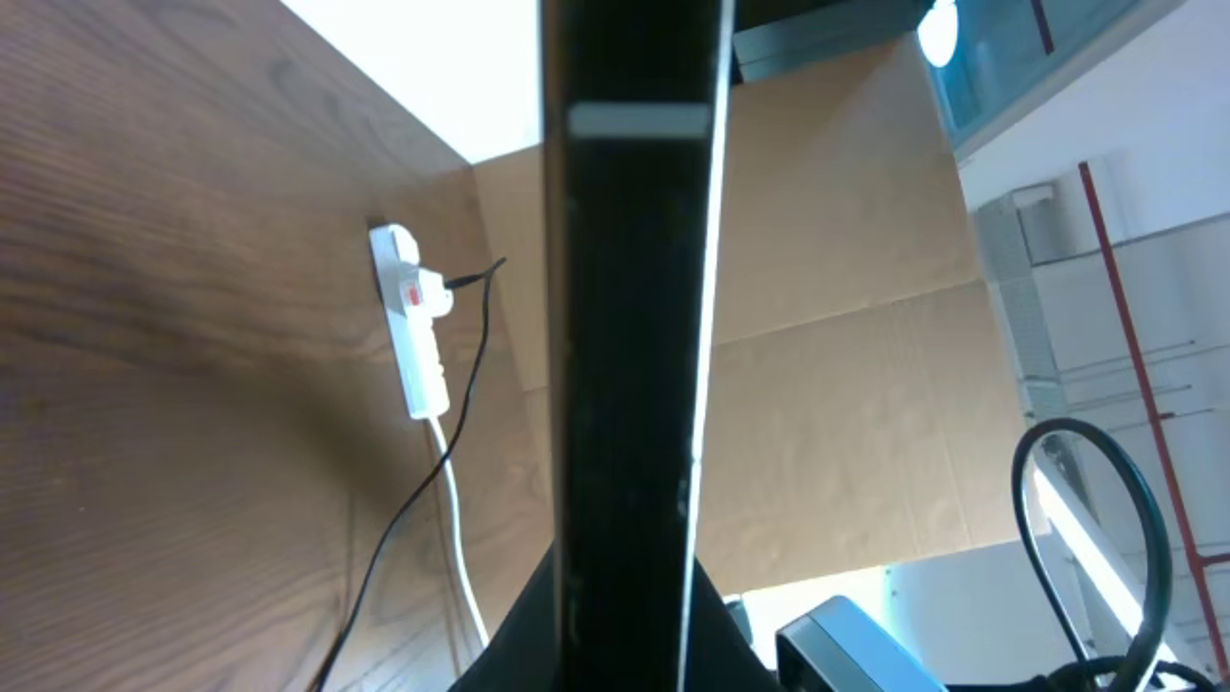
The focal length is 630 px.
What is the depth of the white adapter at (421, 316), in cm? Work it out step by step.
Actual size ~ 20.3 cm
Edges: (400, 226), (444, 411)
Size in the image = sqrt((444 - 400)**2 + (411 - 226)**2) = 190 px
Depth = focal length * actual size / size in the image = 630 * 20.3 / 190 = 67.3 cm
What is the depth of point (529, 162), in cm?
109.4
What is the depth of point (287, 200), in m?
0.520
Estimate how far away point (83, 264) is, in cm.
32.4
